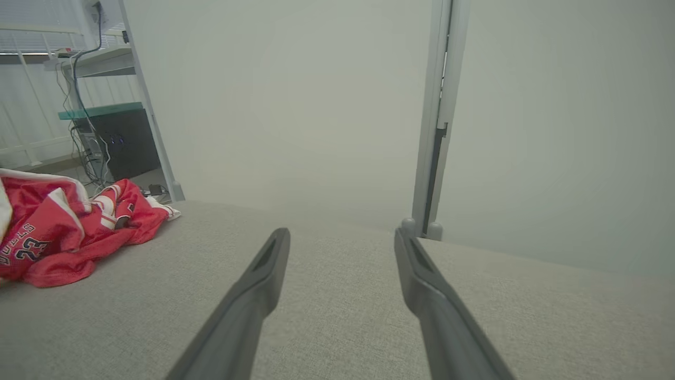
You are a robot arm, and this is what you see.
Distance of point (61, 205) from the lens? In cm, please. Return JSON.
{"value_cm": 34.8}

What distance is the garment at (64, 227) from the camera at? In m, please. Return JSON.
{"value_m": 0.336}

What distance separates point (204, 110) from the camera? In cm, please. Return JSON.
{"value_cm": 87.7}

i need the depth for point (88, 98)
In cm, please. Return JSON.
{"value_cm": 204.8}

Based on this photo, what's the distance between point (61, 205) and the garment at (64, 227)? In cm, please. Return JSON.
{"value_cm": 3.6}

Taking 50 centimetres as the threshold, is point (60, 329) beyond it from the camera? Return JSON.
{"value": false}

